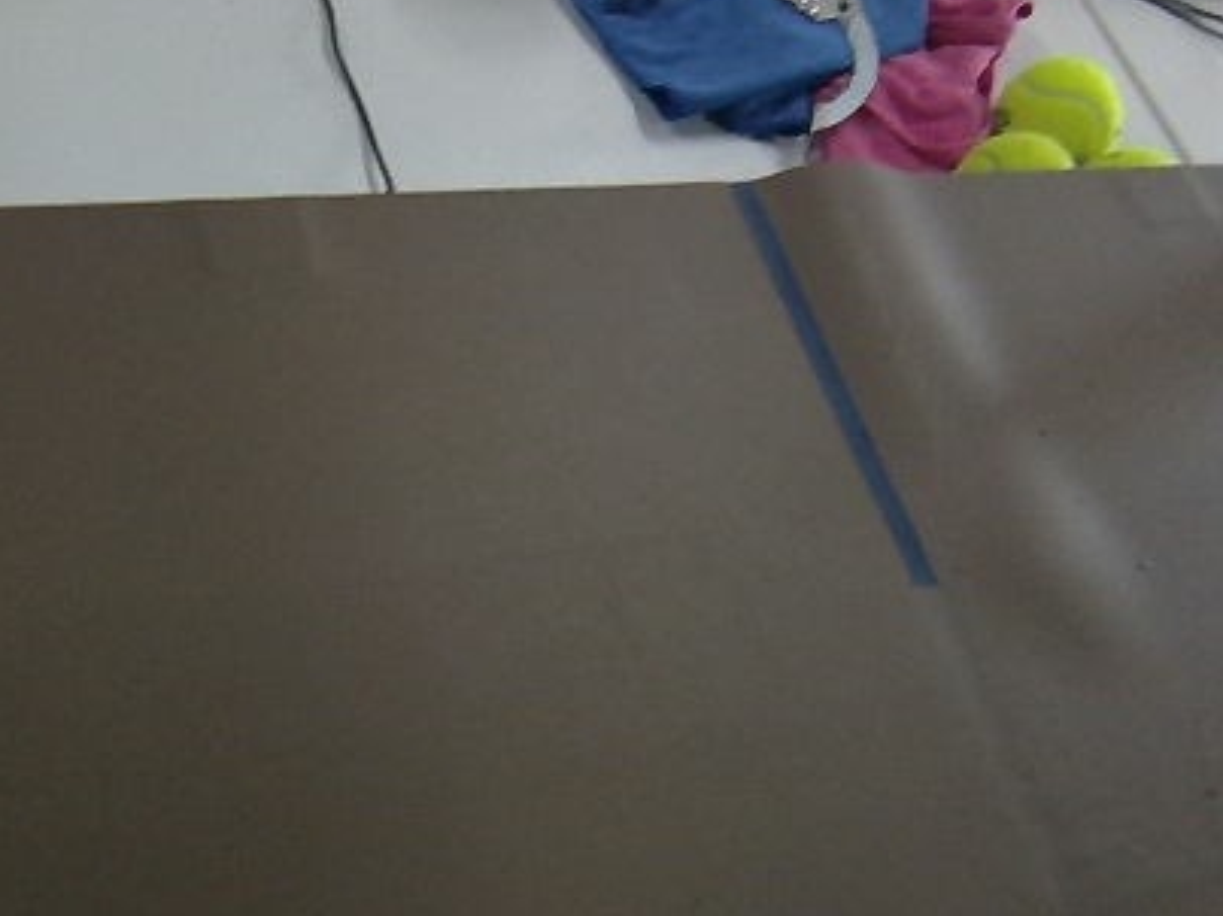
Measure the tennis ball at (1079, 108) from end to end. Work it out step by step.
Physical size ≈ 6.3 cm
Opposite edges: (1013, 79), (1121, 127)
Size in pixels = √((1121 - 1013)² + (127 - 79)²) = 118 px
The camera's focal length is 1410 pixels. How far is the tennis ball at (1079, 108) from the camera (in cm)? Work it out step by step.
Distance = focal length · physical size / size in pixels = 1410 · 6.3 / 118 = 75.3 cm
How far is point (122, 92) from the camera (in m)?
0.678
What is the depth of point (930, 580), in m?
0.511
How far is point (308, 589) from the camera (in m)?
0.451
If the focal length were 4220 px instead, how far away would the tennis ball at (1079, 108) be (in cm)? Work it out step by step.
Distance = focal length · physical size / size in pixels = 4220 · 6.3 / 118 = 225.3 cm
